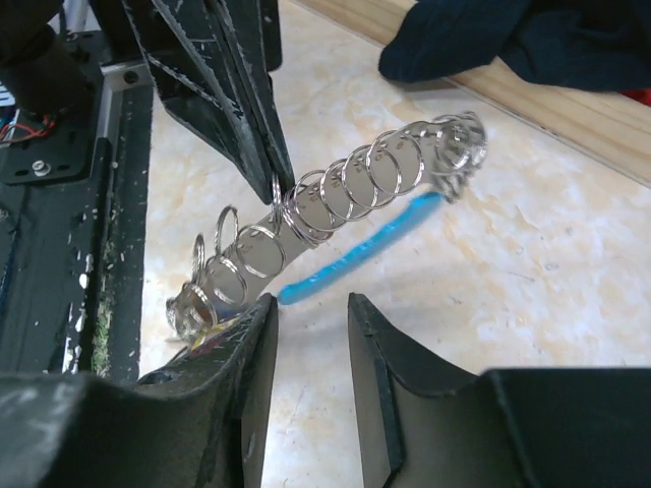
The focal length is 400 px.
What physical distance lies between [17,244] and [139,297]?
0.109 metres

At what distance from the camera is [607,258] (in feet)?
0.996

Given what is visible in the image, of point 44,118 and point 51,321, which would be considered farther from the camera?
point 44,118

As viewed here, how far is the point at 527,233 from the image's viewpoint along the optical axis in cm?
31.5

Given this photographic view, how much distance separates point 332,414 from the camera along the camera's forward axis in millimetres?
258

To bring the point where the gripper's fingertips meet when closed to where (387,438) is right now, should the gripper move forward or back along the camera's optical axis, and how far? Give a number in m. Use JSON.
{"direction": "back", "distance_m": 0.074}

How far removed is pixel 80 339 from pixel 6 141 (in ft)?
0.679

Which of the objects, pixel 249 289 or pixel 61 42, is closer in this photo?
pixel 249 289

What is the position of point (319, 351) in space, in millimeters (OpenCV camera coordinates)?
(-4, 72, 277)

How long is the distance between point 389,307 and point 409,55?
0.231 metres

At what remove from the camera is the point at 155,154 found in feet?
1.188

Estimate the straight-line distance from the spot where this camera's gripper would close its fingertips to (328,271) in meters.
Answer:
0.154

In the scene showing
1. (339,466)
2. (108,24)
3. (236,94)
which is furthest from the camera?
(339,466)

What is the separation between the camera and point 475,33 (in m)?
0.322

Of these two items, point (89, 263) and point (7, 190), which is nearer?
point (89, 263)

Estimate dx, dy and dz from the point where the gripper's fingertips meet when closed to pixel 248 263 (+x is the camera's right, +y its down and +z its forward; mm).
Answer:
(-22, -15, -13)

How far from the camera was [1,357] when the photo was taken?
276mm

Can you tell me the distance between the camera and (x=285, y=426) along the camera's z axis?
0.255 meters

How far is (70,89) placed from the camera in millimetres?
364

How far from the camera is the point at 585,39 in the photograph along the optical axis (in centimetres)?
31.3

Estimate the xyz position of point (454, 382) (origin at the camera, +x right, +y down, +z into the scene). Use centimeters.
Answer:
(2.2, 2.4, 6.9)

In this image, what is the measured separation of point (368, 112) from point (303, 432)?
282 millimetres

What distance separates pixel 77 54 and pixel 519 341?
48.9 centimetres

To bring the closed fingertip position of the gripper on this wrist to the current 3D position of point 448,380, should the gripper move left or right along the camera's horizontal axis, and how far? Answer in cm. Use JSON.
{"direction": "right", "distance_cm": 2.5}

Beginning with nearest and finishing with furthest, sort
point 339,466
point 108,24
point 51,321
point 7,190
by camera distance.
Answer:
point 108,24 < point 339,466 < point 51,321 < point 7,190

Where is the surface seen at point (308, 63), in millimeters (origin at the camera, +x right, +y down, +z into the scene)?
(-17, -191, 412)

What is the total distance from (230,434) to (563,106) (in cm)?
37.1
